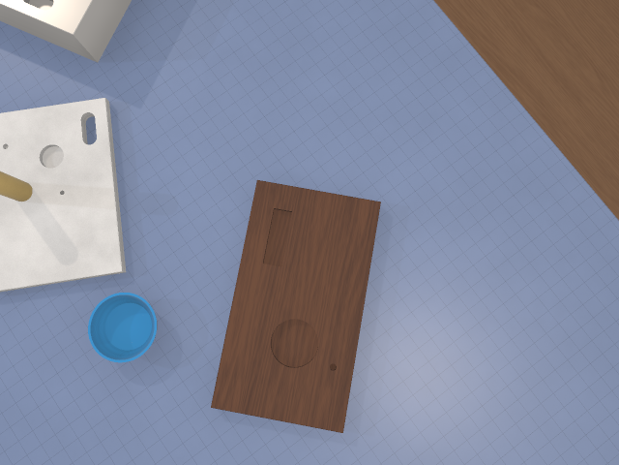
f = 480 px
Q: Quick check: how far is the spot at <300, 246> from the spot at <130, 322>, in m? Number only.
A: 0.16
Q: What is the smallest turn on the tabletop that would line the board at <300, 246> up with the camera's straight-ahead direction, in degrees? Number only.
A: 12
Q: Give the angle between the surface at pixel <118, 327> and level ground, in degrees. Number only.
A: 0
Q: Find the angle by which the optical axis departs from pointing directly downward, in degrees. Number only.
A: 9
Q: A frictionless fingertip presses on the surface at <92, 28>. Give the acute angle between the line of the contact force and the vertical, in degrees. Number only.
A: 90
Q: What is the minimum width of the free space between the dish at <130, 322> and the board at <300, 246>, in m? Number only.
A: 0.06
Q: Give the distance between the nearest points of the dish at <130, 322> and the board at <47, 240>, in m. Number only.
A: 0.02
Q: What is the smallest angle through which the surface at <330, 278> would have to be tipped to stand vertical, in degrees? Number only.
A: 90
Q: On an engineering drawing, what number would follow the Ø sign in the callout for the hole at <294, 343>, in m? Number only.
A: 0.04
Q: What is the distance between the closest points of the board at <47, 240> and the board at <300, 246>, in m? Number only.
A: 0.10
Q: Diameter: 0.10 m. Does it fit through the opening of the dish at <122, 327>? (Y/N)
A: N
